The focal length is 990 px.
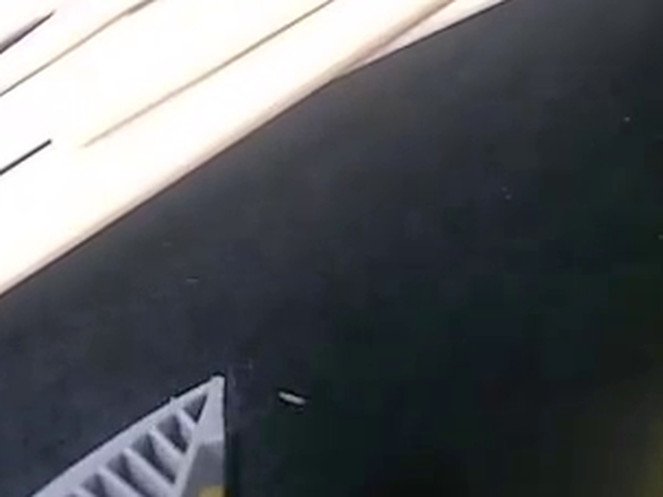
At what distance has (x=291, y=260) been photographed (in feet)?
0.524

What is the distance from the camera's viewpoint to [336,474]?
0.149m

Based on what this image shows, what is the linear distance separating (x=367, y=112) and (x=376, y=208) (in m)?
0.017

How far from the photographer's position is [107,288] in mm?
161

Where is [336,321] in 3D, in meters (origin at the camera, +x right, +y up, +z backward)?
(0.001, -0.012, -0.156)

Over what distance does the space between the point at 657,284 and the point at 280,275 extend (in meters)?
0.059

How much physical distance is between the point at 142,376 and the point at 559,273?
67mm

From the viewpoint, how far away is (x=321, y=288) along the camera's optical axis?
0.158 meters

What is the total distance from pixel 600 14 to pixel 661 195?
1.30 inches

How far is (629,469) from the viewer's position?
5.68 inches

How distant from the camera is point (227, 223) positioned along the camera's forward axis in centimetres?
16.3

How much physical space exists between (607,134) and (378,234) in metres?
0.040

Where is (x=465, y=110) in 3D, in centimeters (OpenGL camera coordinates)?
(2.2, 2.3, -16.4)

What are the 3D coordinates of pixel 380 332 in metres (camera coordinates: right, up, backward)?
(0.008, -0.013, -0.155)

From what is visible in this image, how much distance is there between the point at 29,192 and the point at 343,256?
0.051 m

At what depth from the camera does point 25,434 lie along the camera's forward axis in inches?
6.13

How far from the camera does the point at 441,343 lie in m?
0.153

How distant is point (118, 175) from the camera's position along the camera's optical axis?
0.156m
